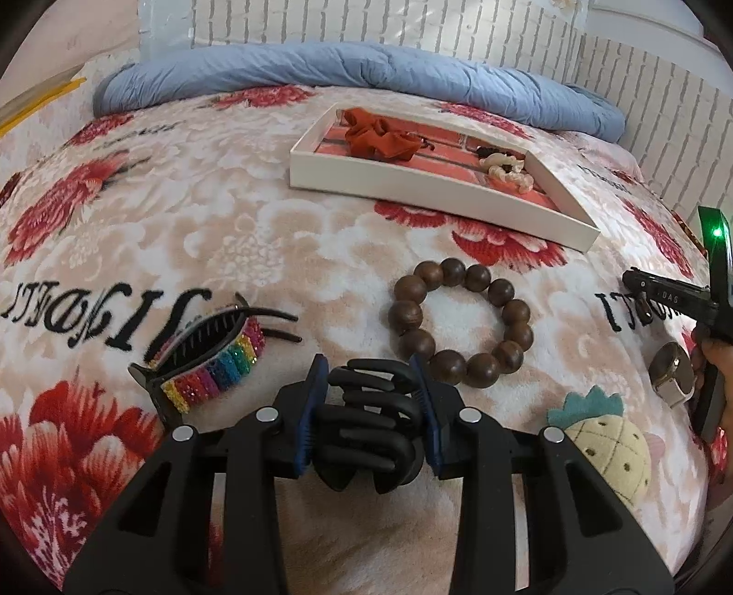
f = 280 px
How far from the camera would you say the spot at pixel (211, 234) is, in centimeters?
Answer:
Around 19.1 centimeters
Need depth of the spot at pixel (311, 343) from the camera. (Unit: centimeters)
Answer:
Around 14.6 centimeters
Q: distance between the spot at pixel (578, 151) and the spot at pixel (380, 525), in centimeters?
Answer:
Around 110.5 centimeters
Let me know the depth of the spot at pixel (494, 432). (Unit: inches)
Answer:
Around 2.6 inches
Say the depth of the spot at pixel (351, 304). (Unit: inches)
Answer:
Around 6.7 inches
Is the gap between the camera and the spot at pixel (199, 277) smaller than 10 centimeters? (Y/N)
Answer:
N
